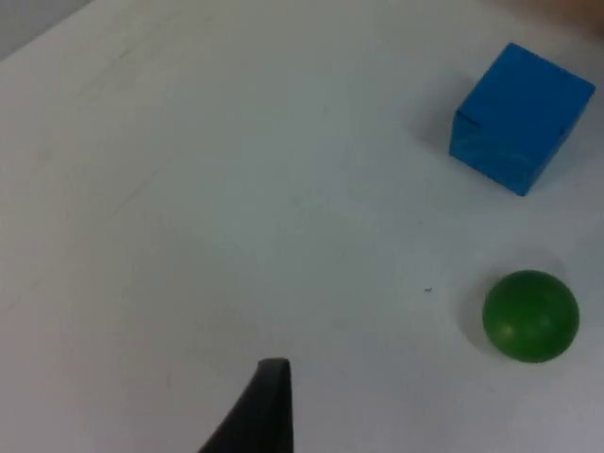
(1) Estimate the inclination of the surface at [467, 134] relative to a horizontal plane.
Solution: 88°
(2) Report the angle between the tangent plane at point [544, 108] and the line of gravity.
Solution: 87°
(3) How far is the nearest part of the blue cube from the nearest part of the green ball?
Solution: 4.6cm
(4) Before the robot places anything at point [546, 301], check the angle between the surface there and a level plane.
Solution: 8°
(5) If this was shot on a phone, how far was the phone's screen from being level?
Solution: 23°
